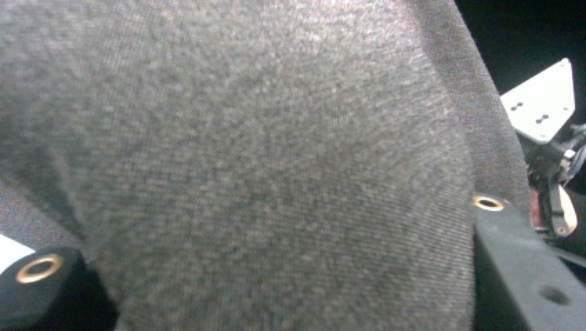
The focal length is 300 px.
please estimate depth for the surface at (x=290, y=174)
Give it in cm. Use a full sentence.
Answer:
In this image, the depth of the surface at (x=290, y=174) is roughly 5.7 cm.
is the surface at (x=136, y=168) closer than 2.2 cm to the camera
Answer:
No.
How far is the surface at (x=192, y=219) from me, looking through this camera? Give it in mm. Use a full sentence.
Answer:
Measured from the camera, the surface at (x=192, y=219) is 51 mm away.
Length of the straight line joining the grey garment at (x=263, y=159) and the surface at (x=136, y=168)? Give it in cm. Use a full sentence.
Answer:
The surface at (x=136, y=168) lies at a distance from the grey garment at (x=263, y=159) of about 2.2 cm.
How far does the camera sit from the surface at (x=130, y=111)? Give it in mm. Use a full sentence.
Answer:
In this image, the depth of the surface at (x=130, y=111) is roughly 51 mm.
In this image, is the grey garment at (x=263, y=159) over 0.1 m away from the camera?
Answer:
No.
